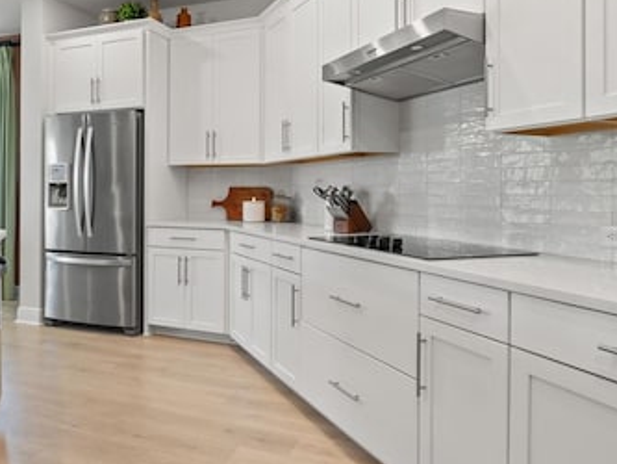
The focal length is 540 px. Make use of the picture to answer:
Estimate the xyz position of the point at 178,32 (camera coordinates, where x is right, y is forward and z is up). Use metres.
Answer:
(-1.08, 4.28, 1.65)

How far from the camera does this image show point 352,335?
238cm

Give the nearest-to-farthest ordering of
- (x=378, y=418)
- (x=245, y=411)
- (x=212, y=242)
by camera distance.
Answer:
(x=378, y=418), (x=245, y=411), (x=212, y=242)

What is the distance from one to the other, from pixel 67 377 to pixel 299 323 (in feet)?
4.78

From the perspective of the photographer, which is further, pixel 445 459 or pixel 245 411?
pixel 245 411

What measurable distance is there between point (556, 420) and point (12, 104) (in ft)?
18.4

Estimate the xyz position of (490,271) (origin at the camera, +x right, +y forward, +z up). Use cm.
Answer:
(54, 170, -11)

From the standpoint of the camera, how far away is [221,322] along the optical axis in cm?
391

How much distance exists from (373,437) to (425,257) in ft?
2.51

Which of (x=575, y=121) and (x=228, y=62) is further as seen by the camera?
(x=228, y=62)

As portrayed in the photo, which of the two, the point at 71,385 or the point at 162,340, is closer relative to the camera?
the point at 71,385

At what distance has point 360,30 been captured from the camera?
276cm

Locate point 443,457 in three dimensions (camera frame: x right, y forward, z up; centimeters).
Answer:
(42, 185, -72)

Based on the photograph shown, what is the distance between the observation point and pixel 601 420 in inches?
52.5

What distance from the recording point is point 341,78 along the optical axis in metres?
2.70

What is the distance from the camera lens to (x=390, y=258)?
208cm

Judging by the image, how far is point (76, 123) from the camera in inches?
164

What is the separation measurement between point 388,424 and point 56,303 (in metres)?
3.18

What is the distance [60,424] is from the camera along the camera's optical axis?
2.57 m

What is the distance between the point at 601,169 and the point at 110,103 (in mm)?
3545

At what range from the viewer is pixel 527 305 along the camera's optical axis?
151 cm

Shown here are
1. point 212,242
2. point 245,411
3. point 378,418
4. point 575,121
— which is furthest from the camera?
point 212,242

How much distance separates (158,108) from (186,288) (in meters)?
1.45
